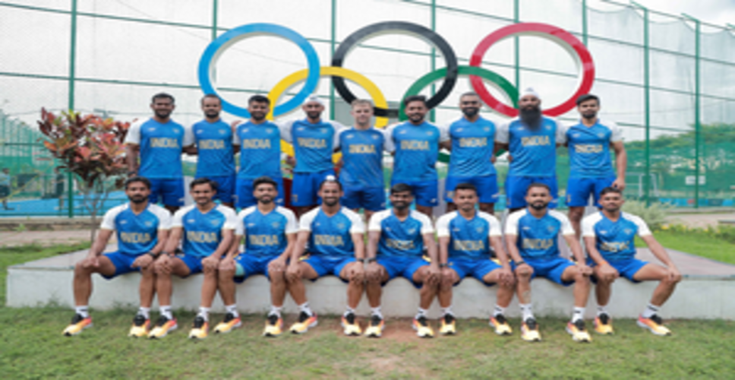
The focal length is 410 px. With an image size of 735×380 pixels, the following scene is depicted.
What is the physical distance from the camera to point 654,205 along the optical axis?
33.6 ft

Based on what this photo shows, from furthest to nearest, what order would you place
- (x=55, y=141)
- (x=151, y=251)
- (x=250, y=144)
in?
(x=55, y=141)
(x=250, y=144)
(x=151, y=251)

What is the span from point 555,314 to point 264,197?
9.55ft

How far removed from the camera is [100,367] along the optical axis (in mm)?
2863

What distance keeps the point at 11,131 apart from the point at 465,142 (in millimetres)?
9742

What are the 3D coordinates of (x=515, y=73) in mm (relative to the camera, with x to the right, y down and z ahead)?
(4087, -3209, 11266)

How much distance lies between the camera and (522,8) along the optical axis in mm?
11523

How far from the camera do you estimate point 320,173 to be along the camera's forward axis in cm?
456

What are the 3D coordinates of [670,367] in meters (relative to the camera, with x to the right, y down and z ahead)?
(2.11, 1.24, 2.86)

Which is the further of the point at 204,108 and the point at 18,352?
the point at 204,108

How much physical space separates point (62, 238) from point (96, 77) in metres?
3.46

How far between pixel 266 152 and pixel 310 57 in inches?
77.2

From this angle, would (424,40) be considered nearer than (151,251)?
No

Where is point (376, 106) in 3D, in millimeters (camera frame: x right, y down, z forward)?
(127, -1218, 5938)

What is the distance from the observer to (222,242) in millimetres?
3785

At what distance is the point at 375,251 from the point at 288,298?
39.7 inches

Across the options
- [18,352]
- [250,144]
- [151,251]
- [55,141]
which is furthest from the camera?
[55,141]

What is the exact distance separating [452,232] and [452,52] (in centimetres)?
322

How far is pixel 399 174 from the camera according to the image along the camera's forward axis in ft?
15.0

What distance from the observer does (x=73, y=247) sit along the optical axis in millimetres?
7133

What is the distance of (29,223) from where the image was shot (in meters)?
8.72

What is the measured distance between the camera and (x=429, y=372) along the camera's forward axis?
2.80 metres

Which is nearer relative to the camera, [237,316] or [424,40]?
[237,316]
